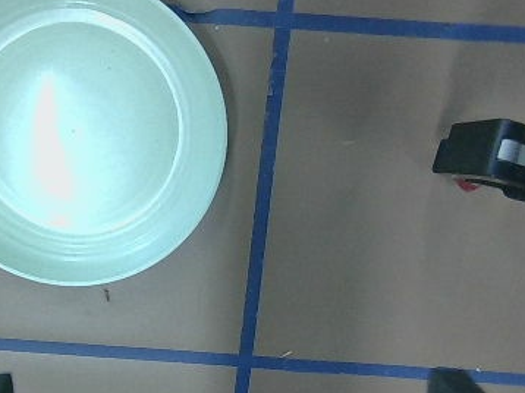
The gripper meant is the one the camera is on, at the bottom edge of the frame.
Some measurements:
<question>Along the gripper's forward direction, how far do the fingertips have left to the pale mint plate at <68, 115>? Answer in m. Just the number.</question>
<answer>0.294</answer>
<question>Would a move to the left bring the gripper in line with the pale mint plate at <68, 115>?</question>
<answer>Yes.</answer>
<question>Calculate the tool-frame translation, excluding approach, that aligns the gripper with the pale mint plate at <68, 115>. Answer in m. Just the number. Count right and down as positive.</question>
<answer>(-0.083, -0.046)</answer>
